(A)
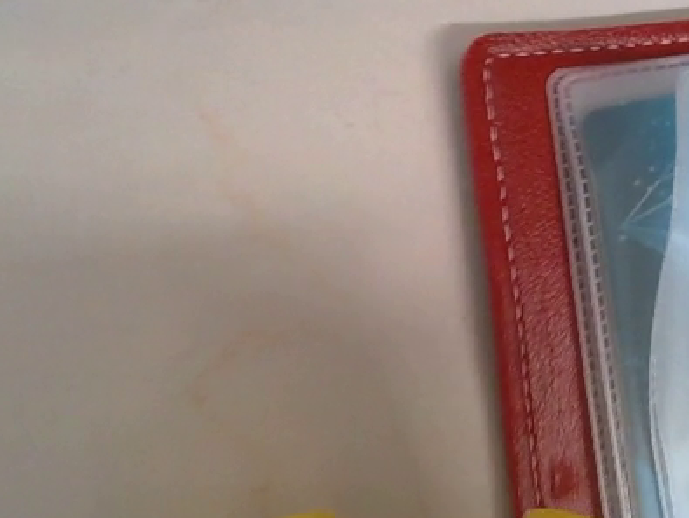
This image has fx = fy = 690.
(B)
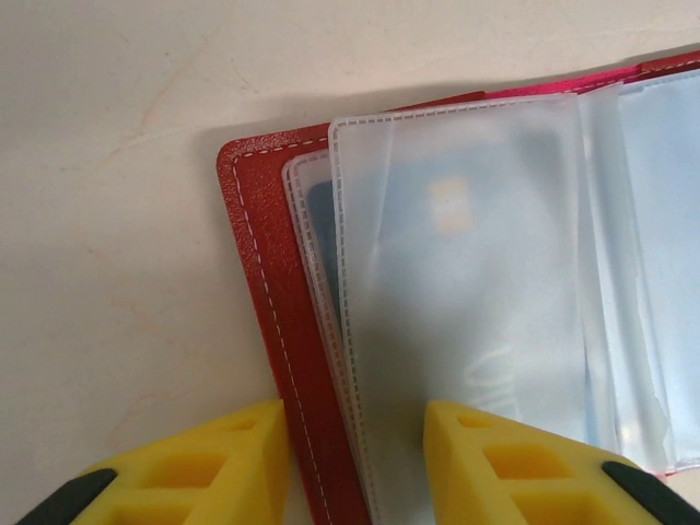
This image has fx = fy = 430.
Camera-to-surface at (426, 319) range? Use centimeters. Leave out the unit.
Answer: 9.3
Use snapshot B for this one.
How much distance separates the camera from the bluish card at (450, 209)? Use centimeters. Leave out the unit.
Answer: 9.1
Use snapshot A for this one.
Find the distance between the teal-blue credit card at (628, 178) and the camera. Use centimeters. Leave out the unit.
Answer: 10.6
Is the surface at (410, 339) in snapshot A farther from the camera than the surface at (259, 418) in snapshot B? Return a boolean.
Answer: True
